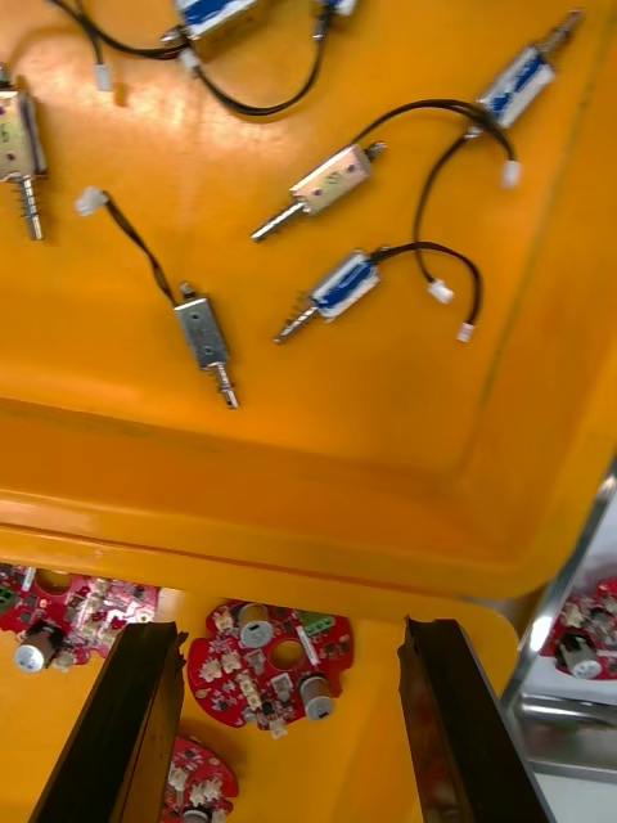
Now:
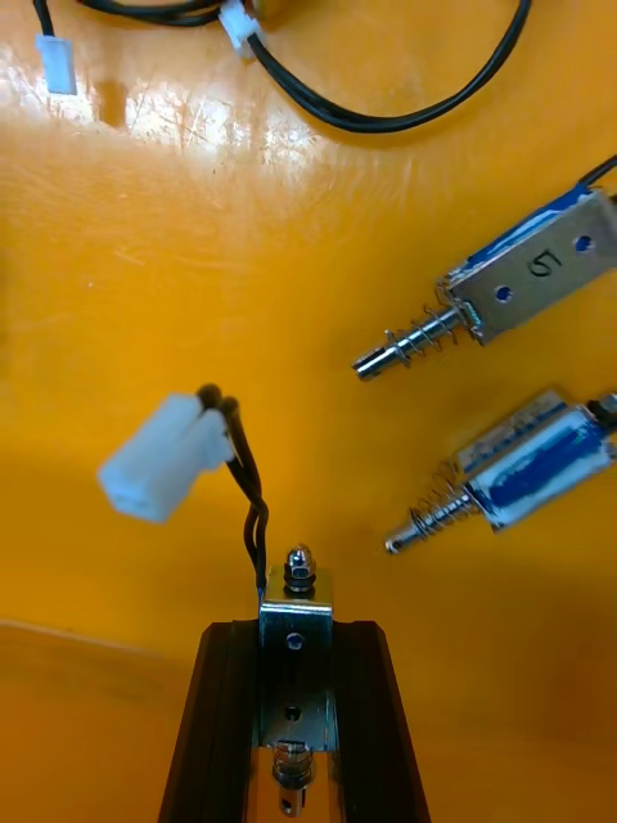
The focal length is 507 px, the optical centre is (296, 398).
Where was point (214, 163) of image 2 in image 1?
[177, 129]
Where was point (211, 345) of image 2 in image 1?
[176, 227]
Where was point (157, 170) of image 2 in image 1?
[147, 131]
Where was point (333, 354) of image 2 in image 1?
[242, 232]
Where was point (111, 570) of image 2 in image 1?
[118, 367]
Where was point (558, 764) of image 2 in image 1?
[377, 475]
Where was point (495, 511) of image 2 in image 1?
[327, 311]
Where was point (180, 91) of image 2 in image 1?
[160, 91]
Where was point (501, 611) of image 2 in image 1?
[342, 384]
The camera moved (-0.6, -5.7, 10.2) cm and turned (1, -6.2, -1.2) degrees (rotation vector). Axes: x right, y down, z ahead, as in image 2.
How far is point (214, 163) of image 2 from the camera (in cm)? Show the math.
In image 1: (177, 129)
Lens distortion: small
Corrected for the turn = (177, 129) rotated by (-1, 6.2, 1.2) degrees = (240, 143)
Parallax in x = 240 - 214 = 26 px
Pixels from centre = 240 - 296 = -56 px
Depth = (focal length · move right - pixels from centre · move ahead) / parallax = (507 · (-0.6) - (-56) · 10.2) / 26 = (-304.2 - (-571.2)) / 26 = 267 / 26 = 10.3 cm
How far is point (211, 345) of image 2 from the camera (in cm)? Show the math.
In image 1: (176, 227)
Lens distortion: small
Corrected for the turn = (176, 227) rotated by (-1, 6.2, 1.2) degrees = (237, 238)
Parallax in y = 238 - 345 = -107 px
Pixels from centre = 238 - 398 = -160 px
Depth = (focal length · move down - pixels from centre · move ahead) / parallax = (507 · (-5.7) - (-160) · 10.2) / (-107) = (-2889.9 - (-1632)) / (-107) = -1257.9 / (-107) = 11.8 cm
